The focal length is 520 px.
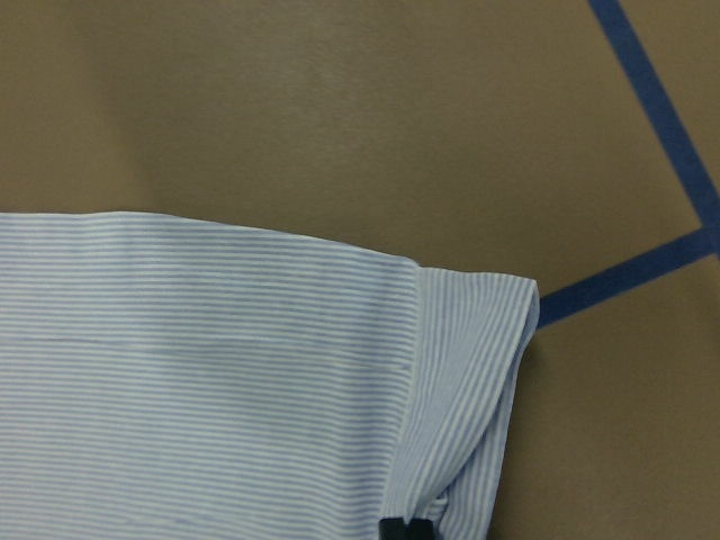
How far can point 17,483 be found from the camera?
200 mm

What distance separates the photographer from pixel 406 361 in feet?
0.61

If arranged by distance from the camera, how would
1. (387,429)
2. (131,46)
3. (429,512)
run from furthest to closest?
(131,46), (387,429), (429,512)

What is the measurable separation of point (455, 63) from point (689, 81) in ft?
0.28

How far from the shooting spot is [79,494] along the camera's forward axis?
19.7 cm

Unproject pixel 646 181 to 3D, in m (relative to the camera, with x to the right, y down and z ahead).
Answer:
(0.103, -0.031, 0.188)

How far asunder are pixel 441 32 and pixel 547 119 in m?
0.05

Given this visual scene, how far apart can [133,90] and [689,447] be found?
247mm

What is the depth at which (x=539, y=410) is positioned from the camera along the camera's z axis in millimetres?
187

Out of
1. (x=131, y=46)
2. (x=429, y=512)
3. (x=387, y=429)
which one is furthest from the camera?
(x=131, y=46)

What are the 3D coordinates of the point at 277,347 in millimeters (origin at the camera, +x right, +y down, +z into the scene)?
(-31, 29, 193)

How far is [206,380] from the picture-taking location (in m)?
0.20

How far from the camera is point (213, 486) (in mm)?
192

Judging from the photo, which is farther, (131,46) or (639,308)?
(131,46)

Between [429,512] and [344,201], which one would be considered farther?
[344,201]

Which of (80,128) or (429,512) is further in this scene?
(80,128)

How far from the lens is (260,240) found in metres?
0.20

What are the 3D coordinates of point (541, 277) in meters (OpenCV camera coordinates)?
(0.065, 0.003, 0.189)

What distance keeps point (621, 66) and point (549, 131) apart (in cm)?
3.5

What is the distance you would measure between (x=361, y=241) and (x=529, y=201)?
2.49 inches

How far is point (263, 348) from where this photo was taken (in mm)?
194

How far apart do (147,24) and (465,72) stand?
12.6 centimetres

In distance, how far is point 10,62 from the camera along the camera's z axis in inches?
8.29
